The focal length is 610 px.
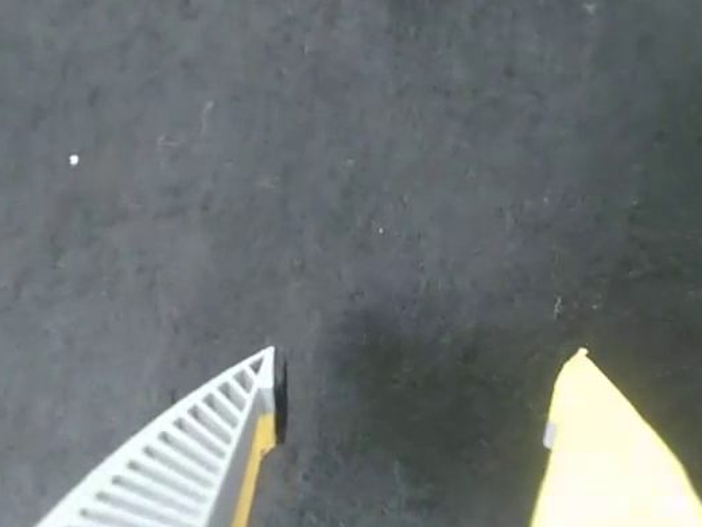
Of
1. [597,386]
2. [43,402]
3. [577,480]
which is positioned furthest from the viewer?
[43,402]

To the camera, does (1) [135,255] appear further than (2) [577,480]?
Yes

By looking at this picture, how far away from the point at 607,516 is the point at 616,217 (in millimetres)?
87

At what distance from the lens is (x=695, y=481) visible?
0.152 meters

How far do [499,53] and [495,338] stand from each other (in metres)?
0.070

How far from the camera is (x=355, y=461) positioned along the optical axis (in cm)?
15.0

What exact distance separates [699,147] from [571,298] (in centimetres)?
4.8

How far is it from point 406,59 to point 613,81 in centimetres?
5.1

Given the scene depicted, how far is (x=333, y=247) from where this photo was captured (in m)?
0.152

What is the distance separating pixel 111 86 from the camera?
6.01 inches

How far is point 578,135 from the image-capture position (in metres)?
0.155

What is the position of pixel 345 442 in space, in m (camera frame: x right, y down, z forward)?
(-0.001, 0.044, 0.150)

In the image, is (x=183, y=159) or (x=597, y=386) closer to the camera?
(x=597, y=386)

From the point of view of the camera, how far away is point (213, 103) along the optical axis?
153 millimetres

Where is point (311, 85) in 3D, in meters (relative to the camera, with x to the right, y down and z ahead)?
(-0.010, -0.044, 0.154)

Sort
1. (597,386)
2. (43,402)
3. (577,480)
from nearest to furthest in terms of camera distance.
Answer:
(577,480) → (597,386) → (43,402)

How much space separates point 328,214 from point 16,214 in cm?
7.9

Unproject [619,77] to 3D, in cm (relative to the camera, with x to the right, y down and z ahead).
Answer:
(6.5, -4.5, 15.6)

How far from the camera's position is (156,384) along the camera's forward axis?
149mm

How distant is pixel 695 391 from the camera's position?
15.3 centimetres

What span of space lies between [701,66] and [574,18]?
0.108 feet

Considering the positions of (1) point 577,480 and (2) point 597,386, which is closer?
(1) point 577,480

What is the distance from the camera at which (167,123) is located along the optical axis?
0.152 metres
